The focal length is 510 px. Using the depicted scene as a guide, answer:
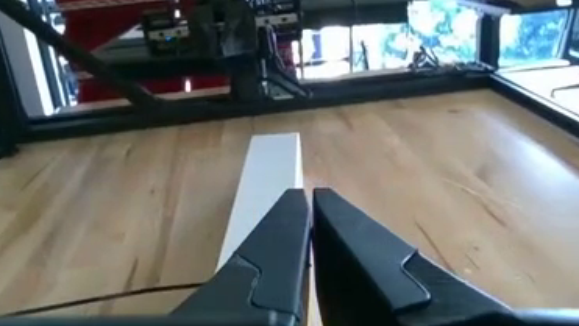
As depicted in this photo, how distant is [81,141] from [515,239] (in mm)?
554

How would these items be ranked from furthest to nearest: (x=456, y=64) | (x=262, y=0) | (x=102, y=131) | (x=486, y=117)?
(x=456, y=64) > (x=102, y=131) > (x=486, y=117) > (x=262, y=0)

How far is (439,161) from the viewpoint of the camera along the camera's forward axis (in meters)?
0.539

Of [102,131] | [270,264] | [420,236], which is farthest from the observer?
[102,131]

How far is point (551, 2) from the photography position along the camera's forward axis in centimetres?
191.2

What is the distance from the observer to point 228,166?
22.61 inches

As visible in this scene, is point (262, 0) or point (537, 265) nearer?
point (537, 265)

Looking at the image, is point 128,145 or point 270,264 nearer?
point 270,264

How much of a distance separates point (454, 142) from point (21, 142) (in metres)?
0.584

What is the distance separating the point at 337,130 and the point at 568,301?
34.8 centimetres

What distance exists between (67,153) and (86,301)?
332 mm

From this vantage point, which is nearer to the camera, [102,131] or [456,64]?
[102,131]

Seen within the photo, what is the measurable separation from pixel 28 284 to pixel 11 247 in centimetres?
7.3

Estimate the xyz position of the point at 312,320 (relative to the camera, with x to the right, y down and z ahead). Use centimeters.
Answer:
(1.5, 10.3, 34.2)

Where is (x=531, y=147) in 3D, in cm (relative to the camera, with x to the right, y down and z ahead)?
(25.8, -1.8, 55.1)

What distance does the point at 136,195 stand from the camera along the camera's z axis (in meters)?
0.528

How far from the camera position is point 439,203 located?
463 mm

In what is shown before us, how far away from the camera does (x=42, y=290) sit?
15.44 inches

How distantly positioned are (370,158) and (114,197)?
279 mm

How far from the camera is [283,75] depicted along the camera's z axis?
71.7 cm

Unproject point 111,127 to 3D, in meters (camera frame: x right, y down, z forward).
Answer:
(-0.257, -0.052, 0.714)

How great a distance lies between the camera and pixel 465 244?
40.7cm

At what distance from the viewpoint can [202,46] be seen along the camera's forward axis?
1.839 feet
